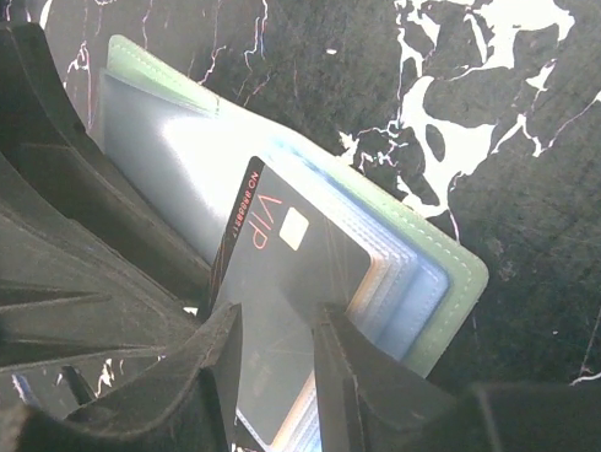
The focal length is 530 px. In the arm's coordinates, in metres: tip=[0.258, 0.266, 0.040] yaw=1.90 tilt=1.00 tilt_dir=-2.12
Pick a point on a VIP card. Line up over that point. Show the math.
VIP card: pixel (285, 258)
Where the gripper would land: (339, 294)
Gap right in the image ≈ -0.011 m
Gap up in the image ≈ 0.012 m
Image right, in the arm's axes = (cos(yaw), sin(yaw)) = (cos(1.90), sin(1.90)) = (-0.323, 0.946)
Image up, in the arm's axes = (-sin(yaw), cos(yaw)) = (-0.946, -0.323)
Move = gap right * image right + gap up * image up = -0.011 * (-0.323, 0.946) + 0.012 * (-0.946, -0.323) = (-0.008, -0.014) m
Target = tip + move = (0.258, 0.266) + (-0.008, -0.014) = (0.250, 0.252) m
Length of the move = sqrt((-0.008)^2 + (-0.014)^2) = 0.016 m
Lined up before the move (within 0.02 m)? 0.016 < 0.02, so yes
